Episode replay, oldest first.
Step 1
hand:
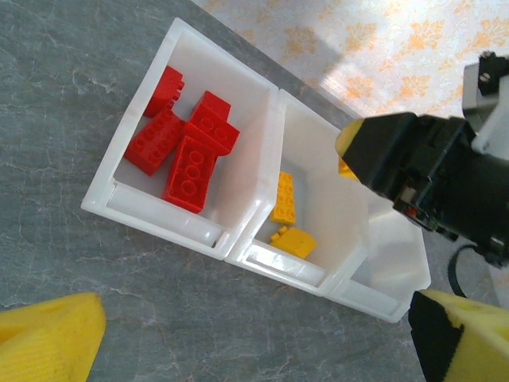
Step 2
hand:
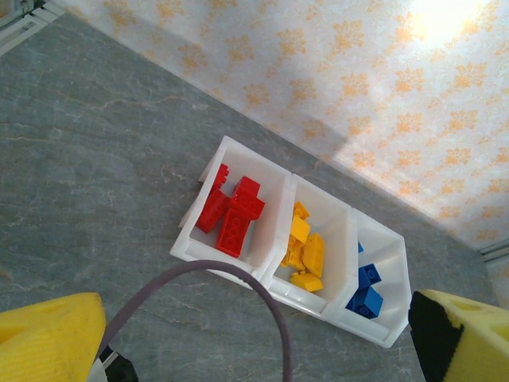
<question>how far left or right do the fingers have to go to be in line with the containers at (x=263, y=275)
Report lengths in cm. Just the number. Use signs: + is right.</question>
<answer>1.2</answer>
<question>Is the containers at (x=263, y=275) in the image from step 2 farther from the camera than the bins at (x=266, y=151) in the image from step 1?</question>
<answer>Yes.</answer>
